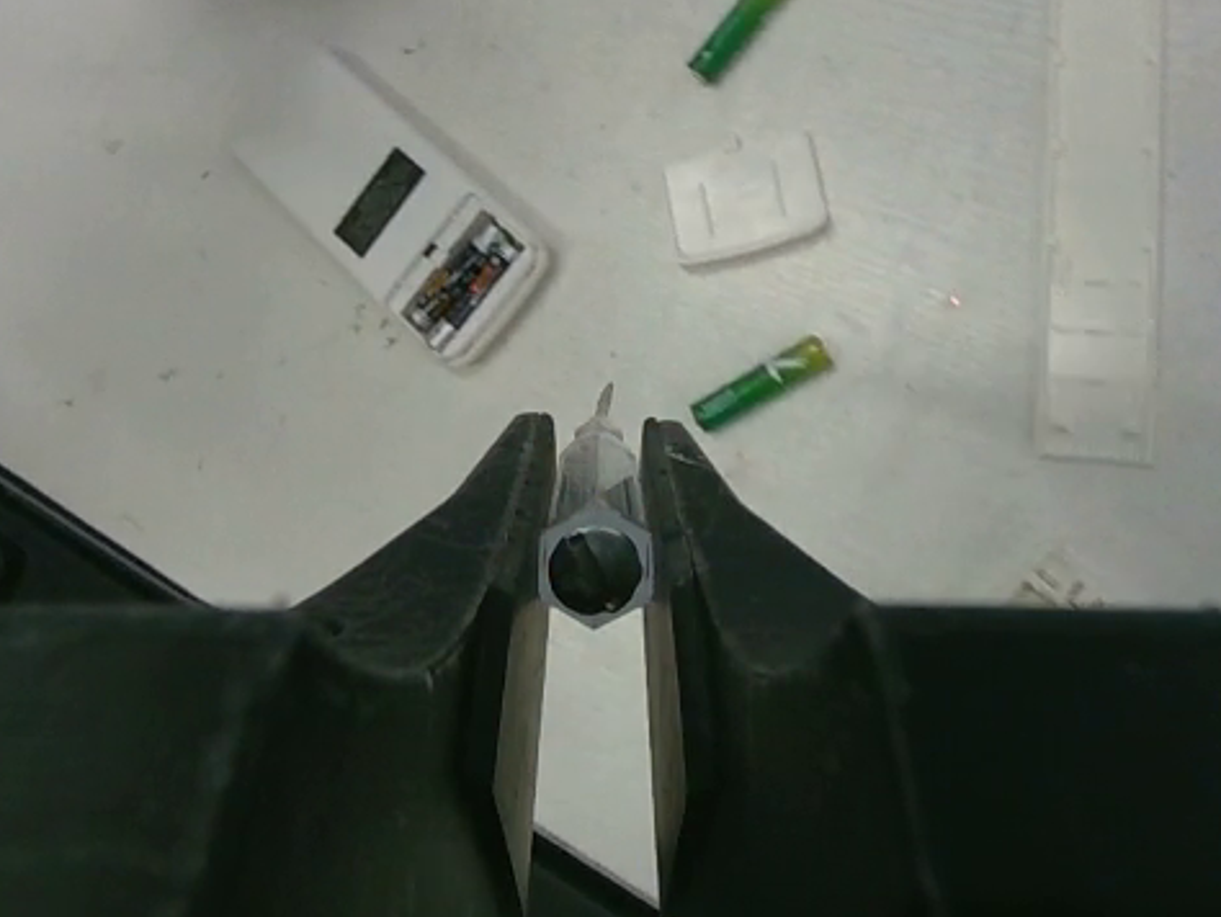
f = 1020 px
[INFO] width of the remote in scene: 5 cm
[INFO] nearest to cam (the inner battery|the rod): the rod
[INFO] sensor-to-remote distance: 35 cm
